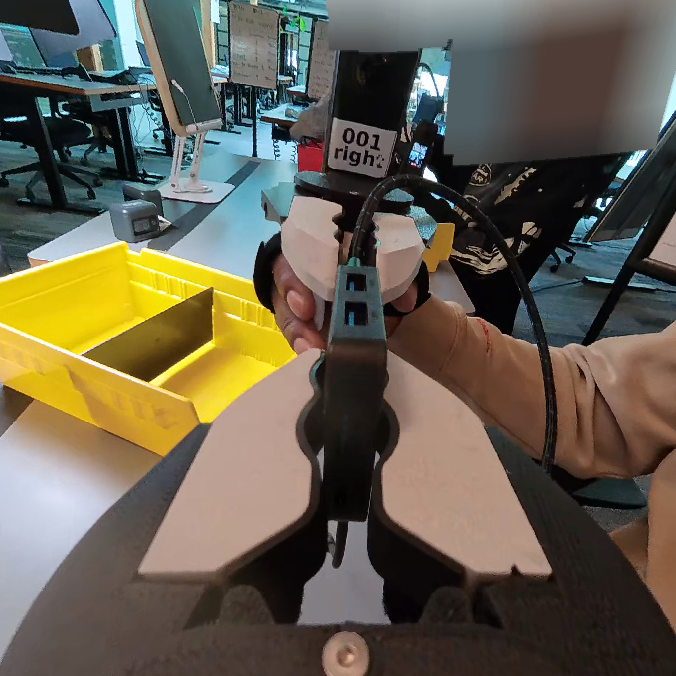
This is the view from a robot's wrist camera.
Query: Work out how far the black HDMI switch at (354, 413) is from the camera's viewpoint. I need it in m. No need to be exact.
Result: around 0.09 m
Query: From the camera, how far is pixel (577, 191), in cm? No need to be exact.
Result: around 93 cm
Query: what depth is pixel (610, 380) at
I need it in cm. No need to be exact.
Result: around 35 cm
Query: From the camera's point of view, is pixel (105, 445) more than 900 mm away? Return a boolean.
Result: false
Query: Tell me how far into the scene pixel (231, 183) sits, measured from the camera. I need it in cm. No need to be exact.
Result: around 129 cm
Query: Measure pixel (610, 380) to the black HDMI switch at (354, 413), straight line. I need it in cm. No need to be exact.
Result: around 36 cm
